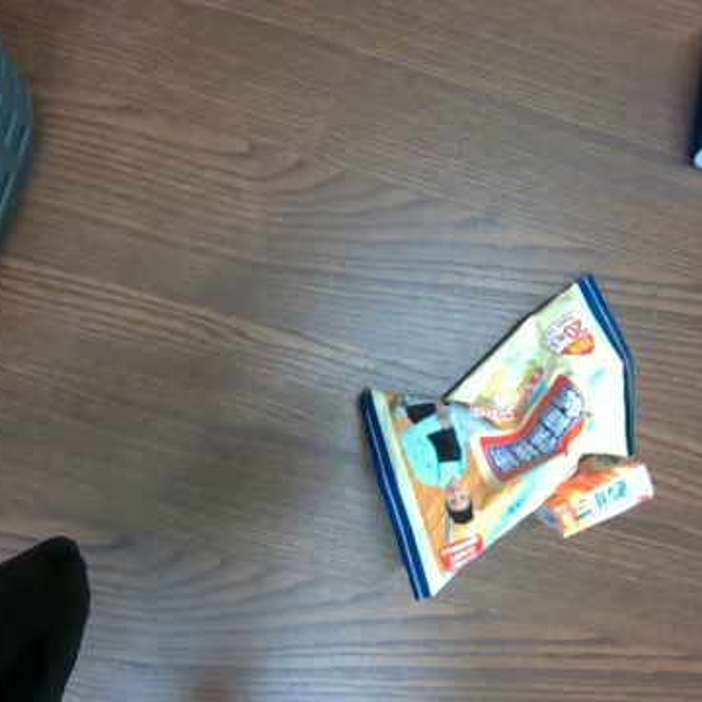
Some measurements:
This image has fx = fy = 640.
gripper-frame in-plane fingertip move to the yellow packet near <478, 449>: 4cm to the right, 17cm down
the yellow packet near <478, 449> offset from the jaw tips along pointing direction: 28cm
